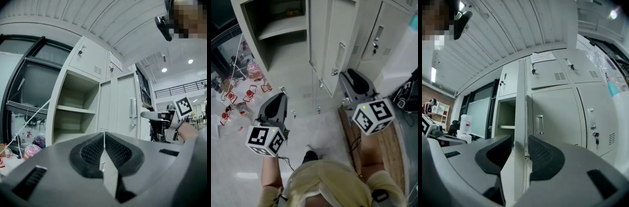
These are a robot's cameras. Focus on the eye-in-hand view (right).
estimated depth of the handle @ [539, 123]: 0.33 m
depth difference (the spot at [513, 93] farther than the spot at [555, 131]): 0.18 m
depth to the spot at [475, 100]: 2.23 m
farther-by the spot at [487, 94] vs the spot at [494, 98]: 0.45 m
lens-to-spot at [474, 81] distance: 1.89 m
